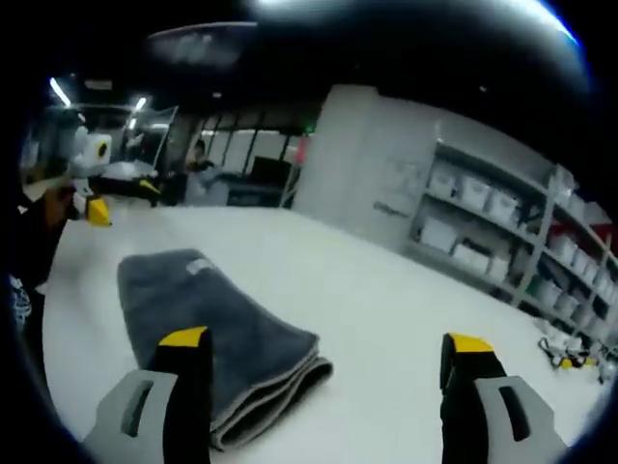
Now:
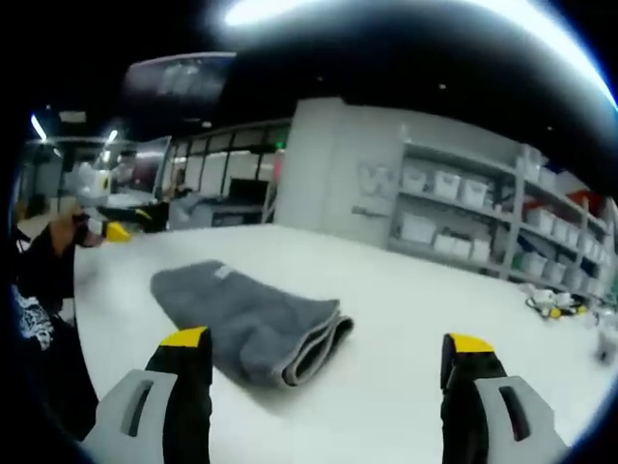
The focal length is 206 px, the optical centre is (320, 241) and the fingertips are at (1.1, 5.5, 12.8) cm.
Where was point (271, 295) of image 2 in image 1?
[242, 309]
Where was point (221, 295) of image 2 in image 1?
[184, 298]
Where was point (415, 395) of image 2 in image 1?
out of view
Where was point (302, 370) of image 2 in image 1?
[241, 431]
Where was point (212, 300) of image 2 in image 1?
[173, 303]
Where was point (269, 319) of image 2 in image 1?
[230, 341]
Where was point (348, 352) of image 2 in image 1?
[321, 398]
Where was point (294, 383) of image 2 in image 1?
[222, 449]
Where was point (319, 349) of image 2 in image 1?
[271, 405]
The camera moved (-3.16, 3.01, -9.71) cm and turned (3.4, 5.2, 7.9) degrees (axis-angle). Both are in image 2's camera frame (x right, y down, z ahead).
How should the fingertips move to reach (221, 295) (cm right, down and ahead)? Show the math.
Same point in image 1: (184, 298)
Lens distortion: too large to triangulate
Depth by eye ≈ 30.3 cm
Right of the camera ≈ -16.4 cm
Down from the camera ≈ 8.9 cm
Offset = (right, down, depth) − fingertips = (-16.4, 8.9, 30.3) − (1.1, 5.5, 12.8) = (-17.5, 3.4, 17.5) cm
Would closing now pinch that exact spot? no
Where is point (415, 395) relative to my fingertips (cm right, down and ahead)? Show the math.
Same point in image 1: out of view, so can't triangulate
Depth by eye ≈ 17.9 cm
Right of the camera ≈ 11.7 cm
Down from the camera ≈ 19.0 cm
Offset = (right, down, depth) − fingertips = (11.7, 19.0, 17.9) − (1.1, 5.5, 12.8) = (10.6, 13.5, 5.1) cm
Would closing now pinch that exact spot? no
